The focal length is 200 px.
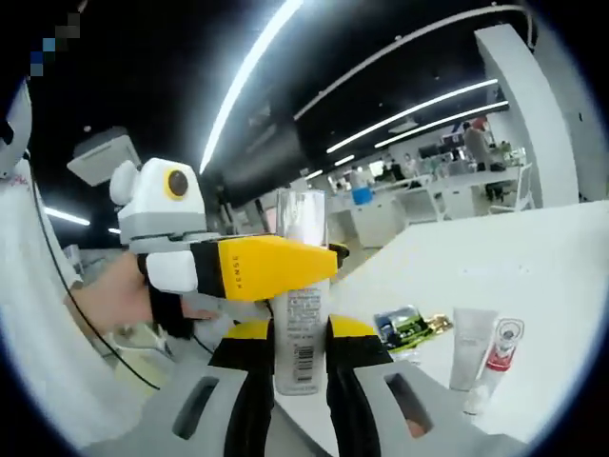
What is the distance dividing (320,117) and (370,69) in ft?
4.987

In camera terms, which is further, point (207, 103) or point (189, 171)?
point (207, 103)

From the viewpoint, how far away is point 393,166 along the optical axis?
4.591 meters

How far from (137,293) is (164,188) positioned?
0.313ft

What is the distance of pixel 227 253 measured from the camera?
0.080m

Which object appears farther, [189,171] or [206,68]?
[206,68]

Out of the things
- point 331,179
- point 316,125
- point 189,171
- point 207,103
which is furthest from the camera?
point 331,179

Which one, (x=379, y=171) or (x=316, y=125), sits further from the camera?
(x=379, y=171)

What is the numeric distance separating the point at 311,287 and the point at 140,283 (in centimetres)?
14.4

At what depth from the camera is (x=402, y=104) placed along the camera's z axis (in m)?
3.325

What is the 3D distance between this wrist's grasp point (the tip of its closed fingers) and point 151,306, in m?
0.143

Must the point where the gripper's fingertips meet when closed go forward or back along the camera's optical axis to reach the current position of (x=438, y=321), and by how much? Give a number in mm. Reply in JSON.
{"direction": "forward", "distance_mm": 230}

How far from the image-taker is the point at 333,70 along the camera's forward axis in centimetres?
221.5

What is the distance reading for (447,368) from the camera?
0.742ft

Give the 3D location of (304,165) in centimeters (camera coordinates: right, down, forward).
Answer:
(1.1, -19.2, 57.8)

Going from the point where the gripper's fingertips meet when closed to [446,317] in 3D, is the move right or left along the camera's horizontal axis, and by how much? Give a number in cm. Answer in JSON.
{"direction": "right", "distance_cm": 33.2}

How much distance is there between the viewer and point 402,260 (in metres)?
0.761

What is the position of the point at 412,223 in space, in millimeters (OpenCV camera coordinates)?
(1261, -76, 2047)

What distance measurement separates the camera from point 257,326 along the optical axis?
0.094 metres

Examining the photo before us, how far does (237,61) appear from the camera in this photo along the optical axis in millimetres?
1483

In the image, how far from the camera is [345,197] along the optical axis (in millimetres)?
3446

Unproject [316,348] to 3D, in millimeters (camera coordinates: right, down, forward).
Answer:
(8, 63, 93)

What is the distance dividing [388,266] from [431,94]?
4.378m

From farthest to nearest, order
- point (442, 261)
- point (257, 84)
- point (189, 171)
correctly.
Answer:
point (257, 84) → point (442, 261) → point (189, 171)

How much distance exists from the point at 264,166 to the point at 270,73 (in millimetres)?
2241

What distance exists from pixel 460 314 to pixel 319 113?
409.0cm

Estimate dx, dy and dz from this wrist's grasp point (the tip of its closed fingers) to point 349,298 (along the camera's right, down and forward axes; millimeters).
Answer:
(154, 179, 522)
